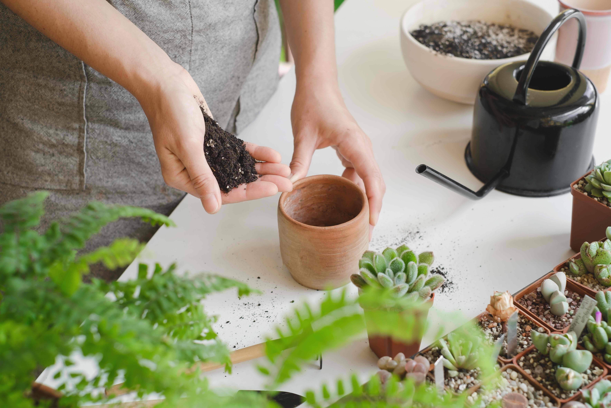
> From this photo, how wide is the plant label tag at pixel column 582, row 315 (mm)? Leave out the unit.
10
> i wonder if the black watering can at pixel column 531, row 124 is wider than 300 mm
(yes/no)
no
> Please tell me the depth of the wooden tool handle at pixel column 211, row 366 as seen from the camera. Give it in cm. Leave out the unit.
59.9
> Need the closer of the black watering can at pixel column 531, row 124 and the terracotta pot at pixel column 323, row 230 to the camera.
terracotta pot
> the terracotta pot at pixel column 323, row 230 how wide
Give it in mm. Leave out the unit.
88
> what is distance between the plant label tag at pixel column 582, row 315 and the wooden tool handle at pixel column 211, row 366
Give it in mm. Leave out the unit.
312
